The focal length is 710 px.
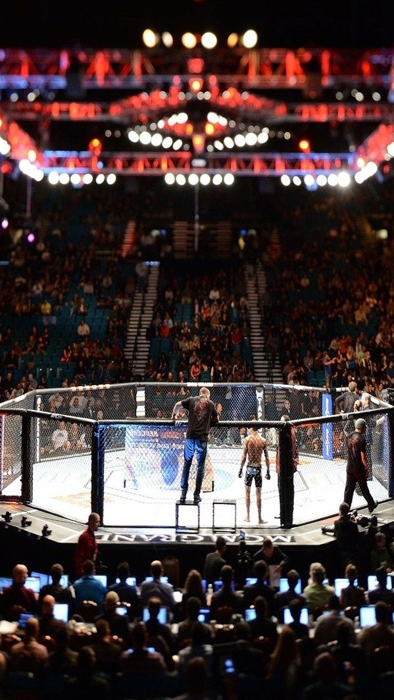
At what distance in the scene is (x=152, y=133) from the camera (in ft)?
85.2

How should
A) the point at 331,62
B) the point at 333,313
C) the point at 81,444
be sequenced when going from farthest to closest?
the point at 333,313 → the point at 331,62 → the point at 81,444

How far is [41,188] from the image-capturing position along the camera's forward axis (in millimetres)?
34792

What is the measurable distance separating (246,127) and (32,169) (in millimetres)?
10270

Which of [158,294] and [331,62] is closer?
[331,62]

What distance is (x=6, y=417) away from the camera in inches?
428

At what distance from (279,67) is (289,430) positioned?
12.4 m

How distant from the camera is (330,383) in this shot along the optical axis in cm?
1890

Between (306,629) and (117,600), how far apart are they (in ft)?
5.62

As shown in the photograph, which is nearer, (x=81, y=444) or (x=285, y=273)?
(x=81, y=444)

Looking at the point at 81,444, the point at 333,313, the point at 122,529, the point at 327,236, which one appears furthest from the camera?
the point at 327,236

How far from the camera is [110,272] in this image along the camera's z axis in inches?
1054

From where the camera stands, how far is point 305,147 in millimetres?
27298

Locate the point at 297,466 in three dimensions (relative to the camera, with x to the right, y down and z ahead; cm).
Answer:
(165, 190, 1166)

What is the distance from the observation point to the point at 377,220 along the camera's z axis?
3311cm

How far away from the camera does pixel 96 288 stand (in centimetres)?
2596

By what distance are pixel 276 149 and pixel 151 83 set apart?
53.1ft

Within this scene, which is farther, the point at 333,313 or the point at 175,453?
the point at 333,313

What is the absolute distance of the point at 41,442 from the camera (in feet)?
38.6

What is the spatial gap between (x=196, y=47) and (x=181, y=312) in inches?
366

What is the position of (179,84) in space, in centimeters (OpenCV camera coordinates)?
(-48, -717, 1929)

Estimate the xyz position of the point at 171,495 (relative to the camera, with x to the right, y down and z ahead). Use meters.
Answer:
(-0.40, 2.26, 11.06)

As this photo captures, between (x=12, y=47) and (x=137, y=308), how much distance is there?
10495 mm
